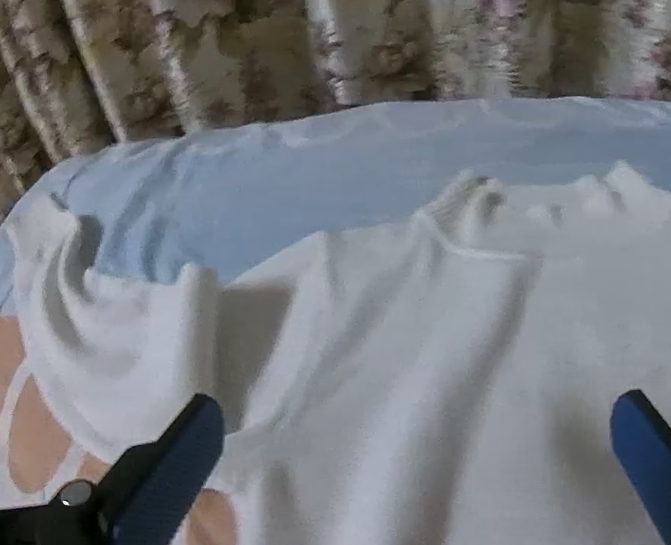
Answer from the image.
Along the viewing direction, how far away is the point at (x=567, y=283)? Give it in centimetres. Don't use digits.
Twenty-five centimetres.
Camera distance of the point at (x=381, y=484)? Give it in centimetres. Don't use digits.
Nineteen centimetres.
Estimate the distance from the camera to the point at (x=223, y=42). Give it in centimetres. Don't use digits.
Fifty-seven centimetres.
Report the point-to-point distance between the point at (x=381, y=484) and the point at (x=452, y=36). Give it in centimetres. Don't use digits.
Fifty-eight centimetres.
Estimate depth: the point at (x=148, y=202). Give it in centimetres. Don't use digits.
Thirty-nine centimetres.
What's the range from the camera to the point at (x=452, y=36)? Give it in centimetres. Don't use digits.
Fifty-seven centimetres.
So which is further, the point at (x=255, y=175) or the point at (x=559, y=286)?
The point at (x=255, y=175).
